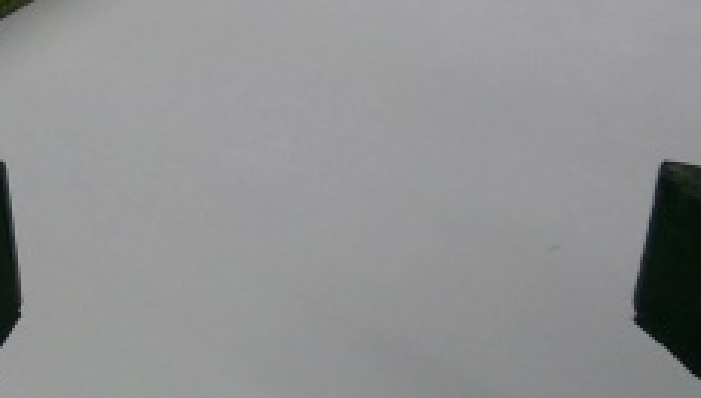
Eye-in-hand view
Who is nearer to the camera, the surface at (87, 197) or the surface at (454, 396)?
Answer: surface at (454, 396)
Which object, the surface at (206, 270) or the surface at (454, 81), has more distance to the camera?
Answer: surface at (454, 81)
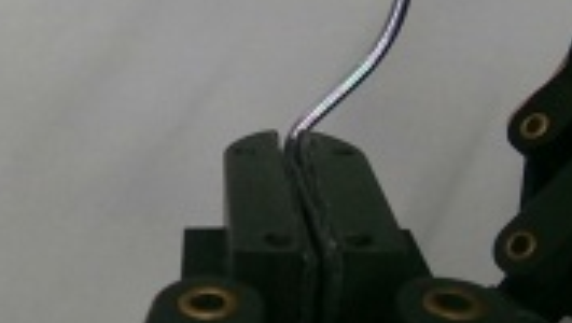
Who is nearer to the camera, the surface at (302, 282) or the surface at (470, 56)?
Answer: surface at (302, 282)
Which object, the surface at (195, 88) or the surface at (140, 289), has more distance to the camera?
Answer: surface at (195, 88)
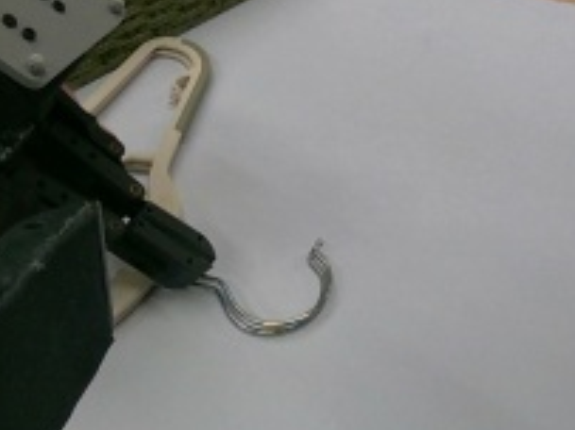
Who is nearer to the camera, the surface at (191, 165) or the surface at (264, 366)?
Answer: surface at (264, 366)
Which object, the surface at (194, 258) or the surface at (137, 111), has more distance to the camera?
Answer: surface at (137, 111)
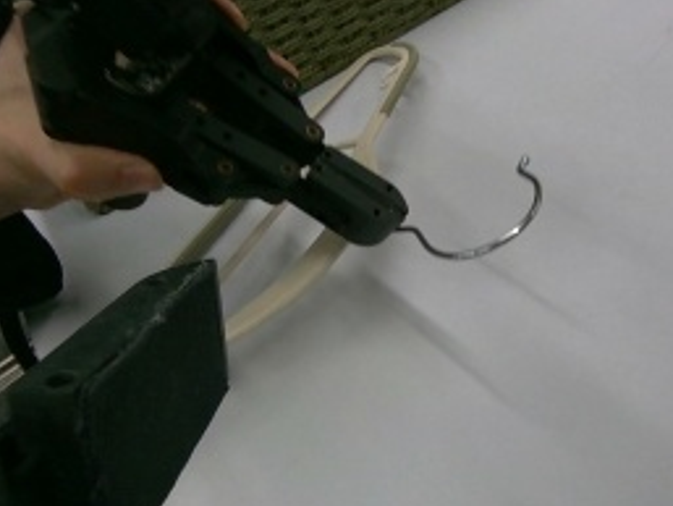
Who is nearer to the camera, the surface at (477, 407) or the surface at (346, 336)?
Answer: surface at (477, 407)
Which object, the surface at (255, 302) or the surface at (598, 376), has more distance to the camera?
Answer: surface at (255, 302)
